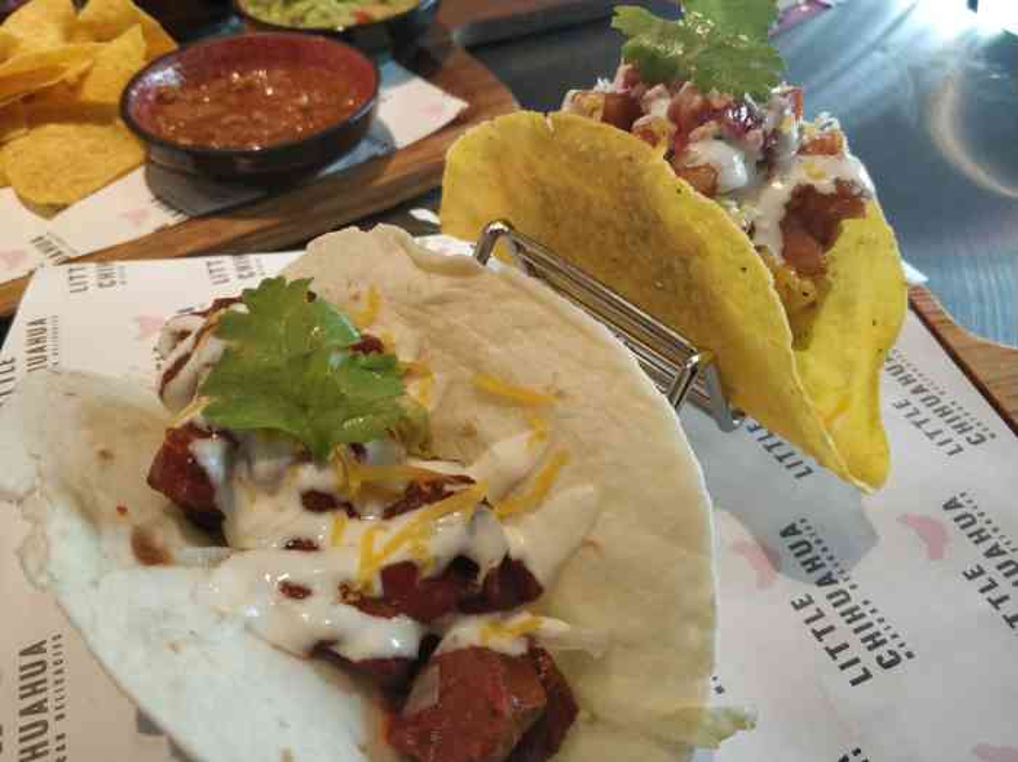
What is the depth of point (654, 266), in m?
0.184
